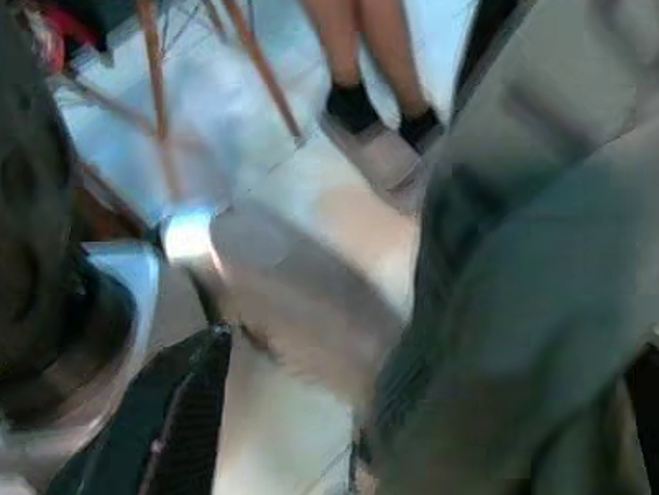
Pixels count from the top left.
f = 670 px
In camera coordinates, the spot at (303, 239) has a depth of 43 centimetres.
The range from the camera to the spot at (326, 270) is 44 centimetres.
The scene depth at the spot at (155, 448) is 8 centimetres.
Comparing the spot at (654, 446) and the spot at (294, 249), the smaller distance from the camera belongs to the spot at (654, 446).
The depth of the spot at (355, 295) is 46 centimetres.
The spot at (198, 222) is at a depth of 38 centimetres.
